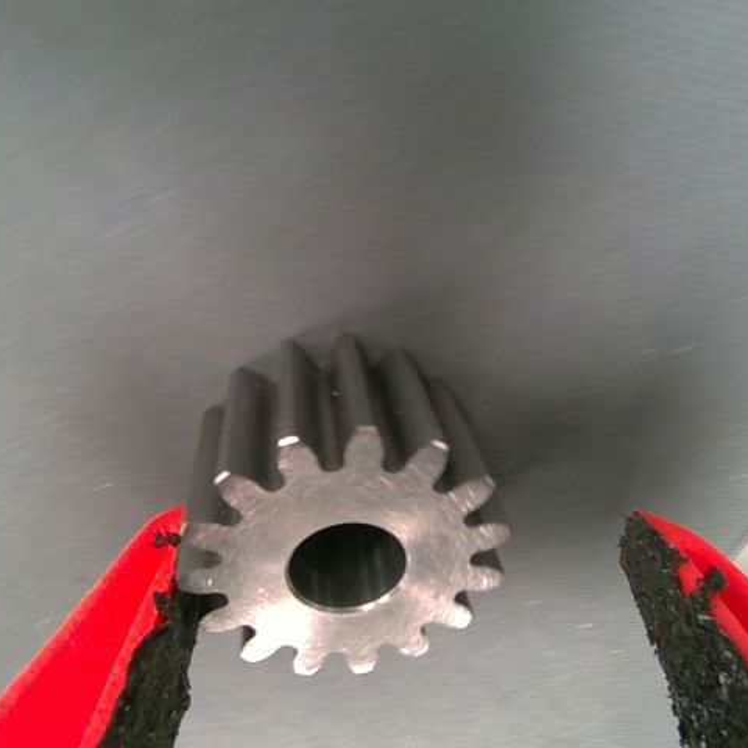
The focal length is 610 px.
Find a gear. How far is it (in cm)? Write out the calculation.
Location: (395, 530)
Edges: (193, 483), (507, 534)
Apparent size = √((507 − 193)² + (534 − 483)²) = 318 px
Actual size ≈ 3.9 cm
Distance = focal length × actual size / apparent size = 610 × 3.9 / 318 = 7.5 cm
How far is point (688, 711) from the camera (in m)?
0.076
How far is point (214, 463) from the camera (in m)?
0.076
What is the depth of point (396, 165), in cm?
7.3
